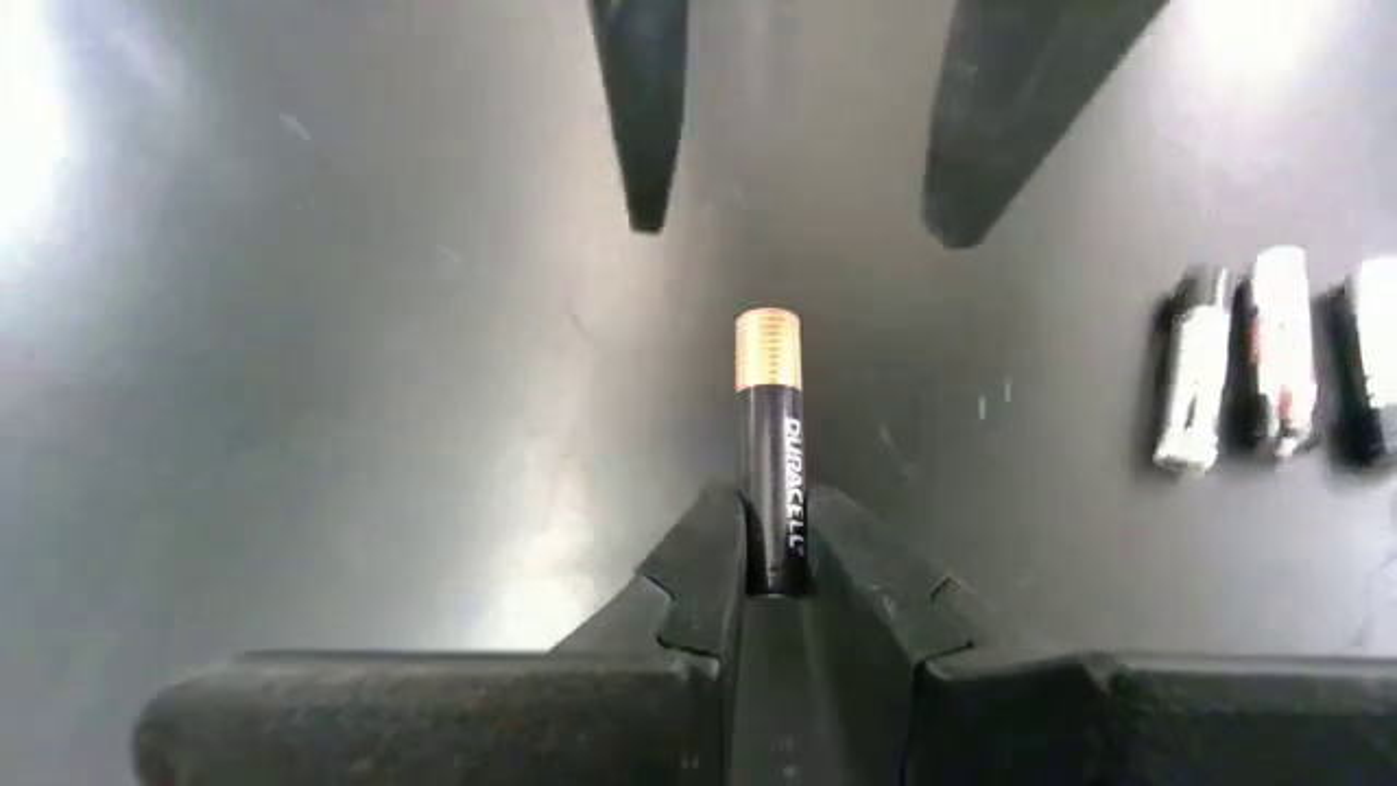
**how long is the copper-top battery
[centimetres]**
4.4 cm

**How far is the copper-top battery from me, looking through this camera, in centimetres?**
10.5 cm

